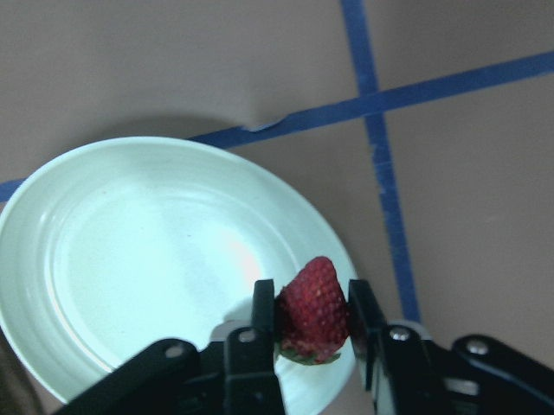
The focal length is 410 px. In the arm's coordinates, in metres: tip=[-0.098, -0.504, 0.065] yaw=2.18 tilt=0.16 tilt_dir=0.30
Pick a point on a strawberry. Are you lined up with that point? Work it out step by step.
Strawberry: pixel (310, 306)
Where the gripper would land: (313, 304)
Offset right in the picture ≈ -0.002 m
Offset up in the picture ≈ 0.005 m
Picture right, in the arm's axes = (cos(yaw), sin(yaw)) = (cos(2.18), sin(2.18)) = (-0.572, 0.820)
Picture up, in the arm's axes = (-sin(yaw), cos(yaw)) = (-0.820, -0.572)
Move = offset right * picture right + offset up * picture up = -0.002 * (-0.572, 0.820) + 0.005 * (-0.820, -0.572) = (-0.003, -0.004) m
Goal = tip + move = (-0.098, -0.504) + (-0.003, -0.004) = (-0.101, -0.508) m
Distance to move = sqrt((-0.003)^2 + (-0.004)^2) = 0.005 m
Lined up (within 0.02 m)? 0.005 < 0.02, so yes
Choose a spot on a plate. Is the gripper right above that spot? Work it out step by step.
Plate: pixel (139, 241)
Where the gripper would land: (313, 304)
Offset right in the picture ≈ -0.096 m
Offset up in the picture ≈ -0.003 m
Picture right, in the arm's axes = (cos(yaw), sin(yaw)) = (cos(2.18), sin(2.18)) = (-0.572, 0.820)
Picture up, in the arm's axes = (-sin(yaw), cos(yaw)) = (-0.820, -0.572)
Move = offset right * picture right + offset up * picture up = -0.096 * (-0.572, 0.820) + (-0.003) * (-0.820, -0.572) = (0.057, -0.077) m
Goal = tip + move = (-0.098, -0.504) + (0.057, -0.077) = (-0.041, -0.581) m
Distance to move = sqrt(0.057^2 + (-0.077)^2) = 0.096 m
Lined up (within 0.02 m)? 0.096 >= 0.02, so no
